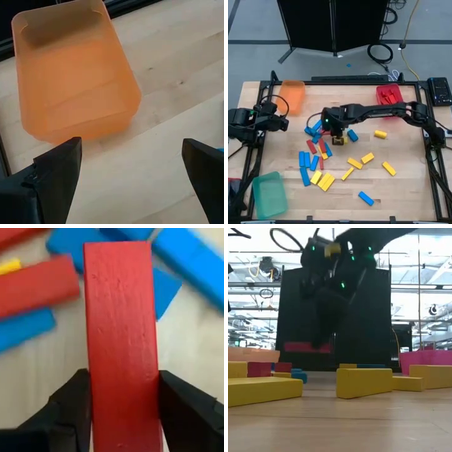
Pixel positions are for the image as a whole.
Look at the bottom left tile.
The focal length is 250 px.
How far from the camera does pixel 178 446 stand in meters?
0.083

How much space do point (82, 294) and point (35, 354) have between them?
0.170ft

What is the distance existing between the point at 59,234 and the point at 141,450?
0.436 ft

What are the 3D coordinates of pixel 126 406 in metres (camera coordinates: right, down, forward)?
(0.005, 0.025, 0.094)

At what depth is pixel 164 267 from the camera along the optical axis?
0.173 m

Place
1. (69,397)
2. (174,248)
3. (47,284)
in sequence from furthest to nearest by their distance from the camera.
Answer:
1. (174,248)
2. (47,284)
3. (69,397)

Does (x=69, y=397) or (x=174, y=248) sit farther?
(x=174, y=248)

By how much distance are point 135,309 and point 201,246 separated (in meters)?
0.098

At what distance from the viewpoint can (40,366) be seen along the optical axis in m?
0.164

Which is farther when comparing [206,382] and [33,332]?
[206,382]

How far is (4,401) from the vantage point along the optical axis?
0.161m

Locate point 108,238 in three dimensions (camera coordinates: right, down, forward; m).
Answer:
(-0.003, -0.067, 0.160)

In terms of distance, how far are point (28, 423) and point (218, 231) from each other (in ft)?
0.599

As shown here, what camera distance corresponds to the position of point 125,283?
0.311 feet

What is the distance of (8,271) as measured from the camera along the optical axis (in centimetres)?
14.9

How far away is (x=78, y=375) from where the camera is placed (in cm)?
9.7

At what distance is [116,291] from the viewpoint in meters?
0.094
